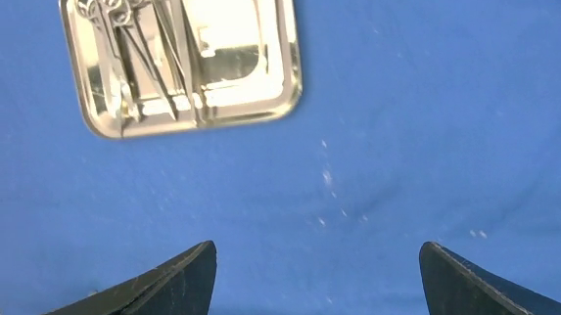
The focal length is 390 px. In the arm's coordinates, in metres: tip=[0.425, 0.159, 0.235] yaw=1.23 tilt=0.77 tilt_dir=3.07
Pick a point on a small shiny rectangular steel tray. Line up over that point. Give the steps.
Small shiny rectangular steel tray: at (181, 47)
Spot straight below the gripper: (378, 192)
Error right in the image ≈ -0.192 m
Error up in the image ≈ 0.138 m
Image right, in the arm's axes = (cos(yaw), sin(yaw)) = (cos(1.23), sin(1.23)) = (0.334, 0.942)
Image up, in the arm's axes = (-sin(yaw), cos(yaw)) = (-0.942, 0.334)
Move = error right × image right + error up × image up = -0.192 × (0.334, 0.942) + 0.138 × (-0.942, 0.334) = (-0.194, -0.135) m
New position = tip + move = (0.425, 0.159) + (-0.194, -0.135) = (0.231, 0.024) m
Distance to move = √((-0.194)² + (-0.135)²) = 0.236 m
Lined up to begin with (within 0.02 m)? 0.236 ≥ 0.02, so no
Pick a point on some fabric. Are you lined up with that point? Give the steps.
Fabric: at (457, 120)
Spot straight below the gripper: (378, 192)
Error right in the image ≈ 0.066 m
Error up in the image ≈ 0.064 m
Image right, in the arm's axes = (cos(yaw), sin(yaw)) = (cos(1.23), sin(1.23)) = (0.334, 0.942)
Image up, in the arm's axes = (-sin(yaw), cos(yaw)) = (-0.942, 0.334)
Move = error right × image right + error up × image up = 0.066 × (0.334, 0.942) + 0.064 × (-0.942, 0.334) = (-0.038, 0.084) m
New position = tip + move = (0.425, 0.159) + (-0.038, 0.084) = (0.387, 0.243) m
Distance to move = √((-0.038)² + 0.084²) = 0.092 m
Lined up (within 0.02 m)? 0.092 ≥ 0.02, so no
